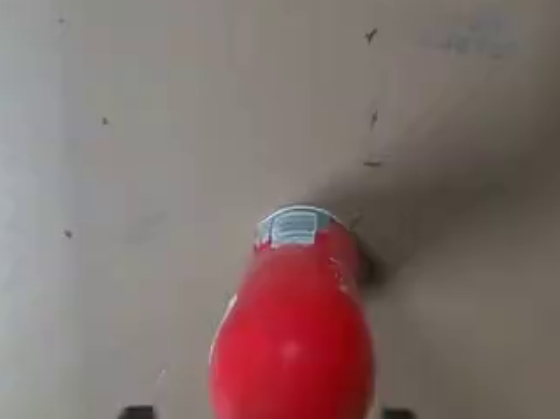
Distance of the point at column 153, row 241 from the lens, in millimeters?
316 millimeters
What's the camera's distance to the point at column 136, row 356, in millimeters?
332 millimeters
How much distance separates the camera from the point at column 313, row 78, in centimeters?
29.2 centimeters
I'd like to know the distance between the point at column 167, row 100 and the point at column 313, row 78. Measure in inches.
2.5 inches
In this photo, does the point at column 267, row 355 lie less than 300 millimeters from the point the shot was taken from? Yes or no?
Yes
